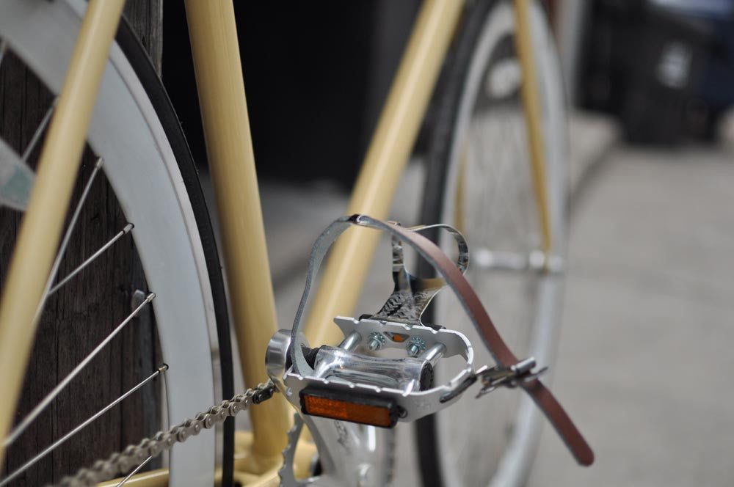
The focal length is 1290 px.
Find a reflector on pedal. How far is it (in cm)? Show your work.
Position in the image: (349, 407)
Opposite edges: (301, 399), (398, 414)
Apparent size = √((398 - 301)² + (414 - 399)²) = 98 px
Physical size ≈ 5.4 cm
Distance from the camera = focal length × physical size / apparent size = 1290 × 5.4 / 98 = 71.1 cm
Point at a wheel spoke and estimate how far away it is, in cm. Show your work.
Position in the image: (67, 237)
Opposite edges: (35, 317), (100, 158)
Apparent size = √((100 - 35)² + (317 - 158)²) = 172 px
Physical size ≈ 9.5 cm
Distance from the camera = focal length × physical size / apparent size = 1290 × 9.5 / 172 = 71.2 cm
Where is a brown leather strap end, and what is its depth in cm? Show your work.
Position in the image: (560, 422)
Opposite edges: (530, 381), (591, 463)
Apparent size = √((591 - 530)² + (463 - 381)²) = 102 px
Physical size ≈ 5.9 cm
Distance from the camera = focal length × physical size / apparent size = 1290 × 5.9 / 102 = 74.6 cm
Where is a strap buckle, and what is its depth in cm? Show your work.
Position in the image: (507, 375)
Opposite edges: (481, 381), (547, 367)
Apparent size = √((547 - 481)² + (381 - 367)²) = 67 px
Physical size ≈ 3.8 cm
Distance from the camera = focal length × physical size / apparent size = 1290 × 3.8 / 67 = 73.2 cm
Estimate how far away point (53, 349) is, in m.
0.841
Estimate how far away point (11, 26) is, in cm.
71.5
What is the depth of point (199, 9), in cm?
76.8
